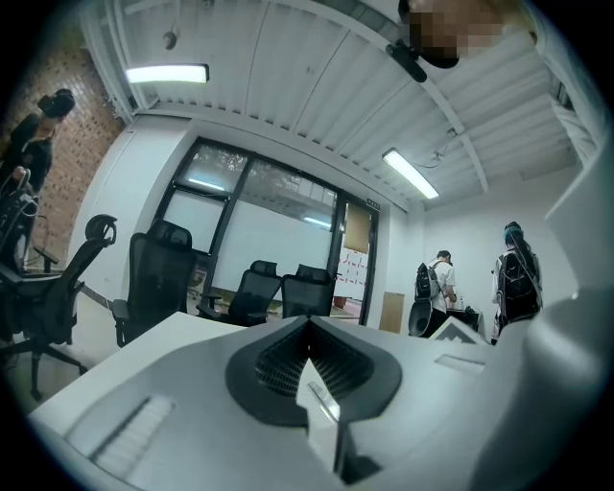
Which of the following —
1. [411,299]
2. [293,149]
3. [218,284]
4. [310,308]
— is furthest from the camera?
[411,299]

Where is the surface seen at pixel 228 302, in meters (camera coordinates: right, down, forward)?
(-0.927, 0.695, 1.533)

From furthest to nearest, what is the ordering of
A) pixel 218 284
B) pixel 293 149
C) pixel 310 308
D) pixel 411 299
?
pixel 411 299, pixel 293 149, pixel 218 284, pixel 310 308

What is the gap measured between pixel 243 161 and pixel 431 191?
8.777 ft

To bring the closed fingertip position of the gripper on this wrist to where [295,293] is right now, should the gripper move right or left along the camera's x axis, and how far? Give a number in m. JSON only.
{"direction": "left", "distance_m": 0.106}

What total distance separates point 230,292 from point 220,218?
901 mm

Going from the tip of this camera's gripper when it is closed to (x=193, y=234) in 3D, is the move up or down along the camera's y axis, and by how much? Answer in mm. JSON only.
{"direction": "up", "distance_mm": 171}

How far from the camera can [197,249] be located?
145.8cm

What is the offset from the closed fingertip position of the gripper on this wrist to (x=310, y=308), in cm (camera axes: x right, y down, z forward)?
(2.2, 49.0, 105.6)

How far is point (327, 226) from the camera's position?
221.6 centimetres

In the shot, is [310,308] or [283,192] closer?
[310,308]

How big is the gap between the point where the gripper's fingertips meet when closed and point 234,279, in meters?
1.773

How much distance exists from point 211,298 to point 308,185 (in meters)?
1.987

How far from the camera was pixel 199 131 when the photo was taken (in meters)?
1.479

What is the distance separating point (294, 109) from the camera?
1.379 meters

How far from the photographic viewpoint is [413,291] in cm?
210.9

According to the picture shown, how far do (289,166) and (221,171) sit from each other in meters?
0.997

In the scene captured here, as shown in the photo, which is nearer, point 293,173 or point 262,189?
point 262,189

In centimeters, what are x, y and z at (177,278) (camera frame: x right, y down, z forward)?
(-88.8, 23.5, 78.2)

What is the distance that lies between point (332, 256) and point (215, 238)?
5.222ft

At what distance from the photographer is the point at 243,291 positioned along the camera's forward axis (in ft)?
4.562

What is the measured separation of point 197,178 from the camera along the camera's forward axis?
154.9 cm

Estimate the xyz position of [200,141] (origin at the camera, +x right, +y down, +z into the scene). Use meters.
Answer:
(-1.560, -1.521, 1.581)

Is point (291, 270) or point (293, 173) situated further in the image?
point (293, 173)

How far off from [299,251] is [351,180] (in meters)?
1.391

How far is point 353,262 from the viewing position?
2.284m

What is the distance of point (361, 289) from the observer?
89.20 inches
